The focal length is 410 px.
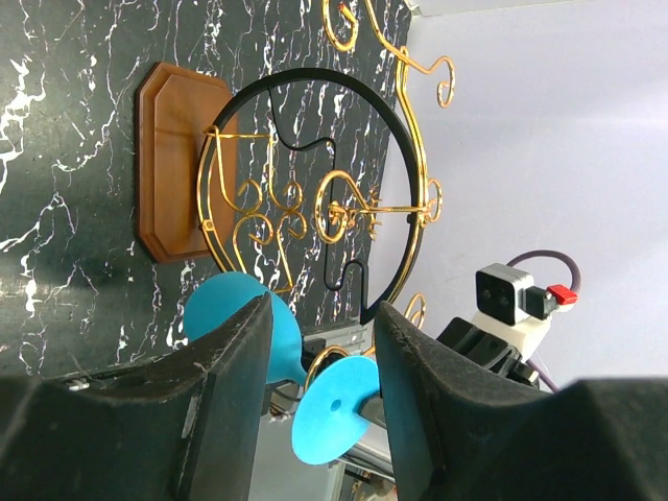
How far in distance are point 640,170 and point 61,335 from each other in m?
0.90

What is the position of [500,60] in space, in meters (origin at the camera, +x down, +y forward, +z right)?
(-0.409, 0.858, 0.368)

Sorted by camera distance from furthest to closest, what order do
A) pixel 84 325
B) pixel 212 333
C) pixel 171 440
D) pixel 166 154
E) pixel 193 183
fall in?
1. pixel 193 183
2. pixel 166 154
3. pixel 84 325
4. pixel 212 333
5. pixel 171 440

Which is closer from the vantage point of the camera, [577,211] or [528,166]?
[577,211]

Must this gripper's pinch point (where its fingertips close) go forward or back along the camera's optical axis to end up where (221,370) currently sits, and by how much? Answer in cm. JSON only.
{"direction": "back", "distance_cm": 6.8}

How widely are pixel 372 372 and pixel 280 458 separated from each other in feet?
2.00

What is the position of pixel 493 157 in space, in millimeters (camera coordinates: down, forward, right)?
(-200, 848, 346)

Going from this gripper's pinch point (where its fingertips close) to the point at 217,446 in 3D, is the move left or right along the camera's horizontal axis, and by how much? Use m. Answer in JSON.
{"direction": "left", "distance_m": 0.019}

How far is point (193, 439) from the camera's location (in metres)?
0.06

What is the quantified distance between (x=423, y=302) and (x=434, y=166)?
0.993 ft

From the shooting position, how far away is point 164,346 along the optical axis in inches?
19.67

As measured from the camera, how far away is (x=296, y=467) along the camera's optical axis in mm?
838

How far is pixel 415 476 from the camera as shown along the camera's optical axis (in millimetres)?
77

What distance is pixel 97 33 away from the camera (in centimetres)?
37.2

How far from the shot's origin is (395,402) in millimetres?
100

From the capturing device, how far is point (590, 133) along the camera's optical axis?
759mm

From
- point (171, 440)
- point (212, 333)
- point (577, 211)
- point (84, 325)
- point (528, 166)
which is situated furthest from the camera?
point (528, 166)

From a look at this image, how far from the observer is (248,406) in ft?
0.35

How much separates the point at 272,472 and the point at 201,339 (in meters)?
0.78

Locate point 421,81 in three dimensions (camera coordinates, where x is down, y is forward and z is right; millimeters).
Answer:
(-397, 944, 219)

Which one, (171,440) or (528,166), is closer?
(171,440)

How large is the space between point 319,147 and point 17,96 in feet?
1.48

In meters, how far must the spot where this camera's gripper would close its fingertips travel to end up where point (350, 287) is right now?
0.75

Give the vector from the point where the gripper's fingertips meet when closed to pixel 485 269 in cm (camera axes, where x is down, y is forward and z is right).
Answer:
(-0.5, 19.2, 13.5)

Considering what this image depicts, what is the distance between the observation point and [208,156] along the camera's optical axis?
1.518ft

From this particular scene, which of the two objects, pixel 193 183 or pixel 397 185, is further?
pixel 397 185

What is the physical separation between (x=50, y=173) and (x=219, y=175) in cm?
18.4
